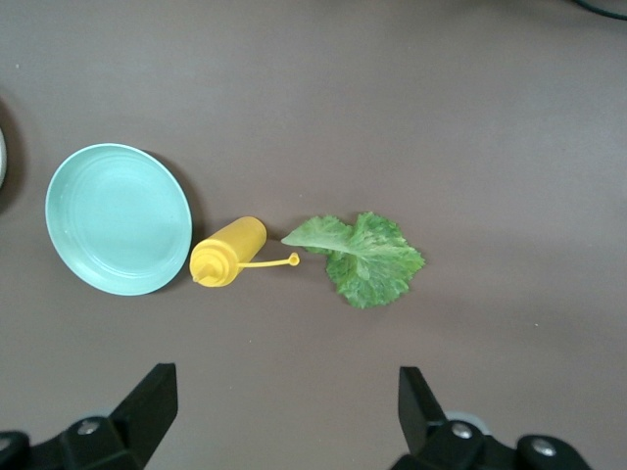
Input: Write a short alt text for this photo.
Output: Several items lie spread out on a plain grey-brown surface, with black gripper jaws at the bottom edge.
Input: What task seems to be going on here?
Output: A gripper seems to be getting ready to pick up or move one of the items on the surface.
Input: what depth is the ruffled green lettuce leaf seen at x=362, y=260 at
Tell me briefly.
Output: 46.7 centimetres from the camera.
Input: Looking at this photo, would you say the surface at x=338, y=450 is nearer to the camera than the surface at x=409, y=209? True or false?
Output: False
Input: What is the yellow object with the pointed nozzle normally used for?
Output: Squeezing out sauces such as mustard
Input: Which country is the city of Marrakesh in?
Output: Marrakesh is in Morocco.
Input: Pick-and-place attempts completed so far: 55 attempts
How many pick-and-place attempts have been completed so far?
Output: 55 attempts
